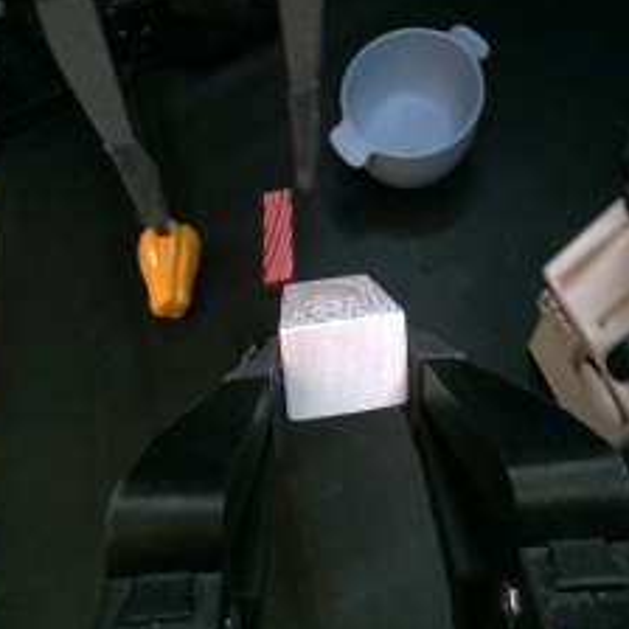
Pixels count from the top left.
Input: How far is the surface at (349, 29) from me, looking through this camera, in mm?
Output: 469
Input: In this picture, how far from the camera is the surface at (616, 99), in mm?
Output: 376
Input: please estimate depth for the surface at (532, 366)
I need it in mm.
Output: 303
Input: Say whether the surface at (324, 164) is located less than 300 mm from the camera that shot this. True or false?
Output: False.
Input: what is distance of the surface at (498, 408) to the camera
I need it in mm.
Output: 91
